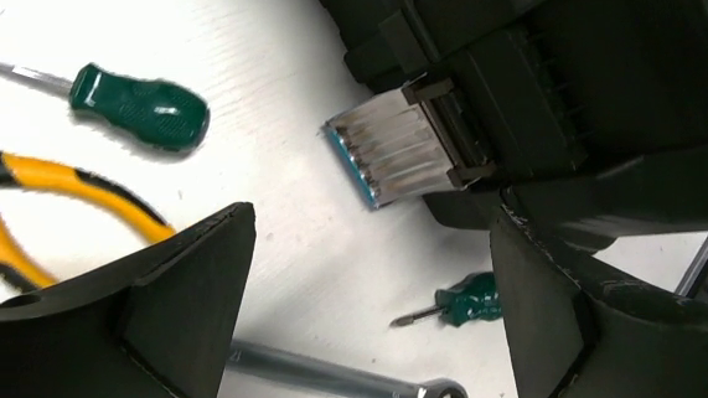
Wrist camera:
After exchanging the two side halves of this picture, would the right half contain the yellow-handled pliers located at (29, 174)? Answer: yes
Wedging a spacer between the green screwdriver located at (158, 112) and the green-handled screwdriver located at (473, 299), should it be placed just right or left of the green screwdriver located at (158, 112) in the image? Answer: right
After a horizontal flip of the picture, would the yellow-handled pliers located at (29, 174) sit further to the right or left than the green screwdriver located at (158, 112)? Answer: right
Were the two exactly the same model, which would appear tinier in this gripper's view, the green-handled screwdriver located at (473, 299) or the yellow-handled pliers located at (29, 174)? Answer: the green-handled screwdriver
If pixels are streamed from the bottom row upward, does the green screwdriver located at (158, 112) arrive before the green-handled screwdriver located at (473, 299)? Answer: no
If the green-handled screwdriver located at (473, 299) were knocked straight sideways toward the closer of the photo's left and right edges, which edge would it head for, left or right? Answer: right
